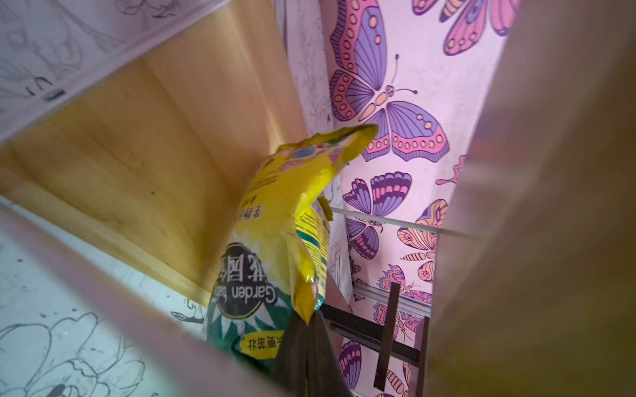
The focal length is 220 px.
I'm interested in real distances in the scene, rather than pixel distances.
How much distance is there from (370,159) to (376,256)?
14.37 inches

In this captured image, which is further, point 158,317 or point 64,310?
point 158,317

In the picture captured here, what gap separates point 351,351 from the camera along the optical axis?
77.5 centimetres

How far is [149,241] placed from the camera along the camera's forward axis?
0.123m

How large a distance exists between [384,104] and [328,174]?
324 mm

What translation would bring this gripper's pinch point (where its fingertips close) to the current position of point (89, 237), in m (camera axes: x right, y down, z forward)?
(-0.098, -0.032, 0.005)

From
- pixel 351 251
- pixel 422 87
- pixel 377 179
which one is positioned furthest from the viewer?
pixel 351 251

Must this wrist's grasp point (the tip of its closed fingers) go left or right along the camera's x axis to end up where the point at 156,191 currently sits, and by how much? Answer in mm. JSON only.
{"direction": "left", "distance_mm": 83}

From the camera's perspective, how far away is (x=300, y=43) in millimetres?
290

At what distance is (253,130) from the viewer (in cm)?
18.2

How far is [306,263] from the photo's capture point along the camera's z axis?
0.306ft

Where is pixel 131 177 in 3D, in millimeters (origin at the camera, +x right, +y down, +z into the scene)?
(-88, -8, 111)

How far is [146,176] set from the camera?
0.383 feet

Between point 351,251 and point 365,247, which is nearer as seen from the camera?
point 365,247

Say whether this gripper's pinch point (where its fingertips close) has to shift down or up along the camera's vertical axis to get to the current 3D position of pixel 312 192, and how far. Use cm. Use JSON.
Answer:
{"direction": "up", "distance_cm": 5.2}

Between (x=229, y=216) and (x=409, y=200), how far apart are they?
1.502ft

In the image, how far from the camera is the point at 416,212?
1.761ft

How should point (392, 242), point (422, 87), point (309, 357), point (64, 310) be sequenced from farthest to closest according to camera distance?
point (392, 242) → point (422, 87) → point (64, 310) → point (309, 357)

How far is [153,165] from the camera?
11.9 cm

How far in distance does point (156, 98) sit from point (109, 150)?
34 mm

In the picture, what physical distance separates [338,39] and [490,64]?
219 mm

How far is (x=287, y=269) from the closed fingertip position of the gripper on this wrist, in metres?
0.022

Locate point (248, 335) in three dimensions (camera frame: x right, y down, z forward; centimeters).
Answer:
(-2.6, 5.7, 9.6)

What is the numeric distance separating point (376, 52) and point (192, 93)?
315 millimetres

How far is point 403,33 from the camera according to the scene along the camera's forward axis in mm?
320

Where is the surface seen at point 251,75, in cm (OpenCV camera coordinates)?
(-4.4, -8.7, 17.4)

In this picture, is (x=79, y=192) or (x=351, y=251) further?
(x=351, y=251)
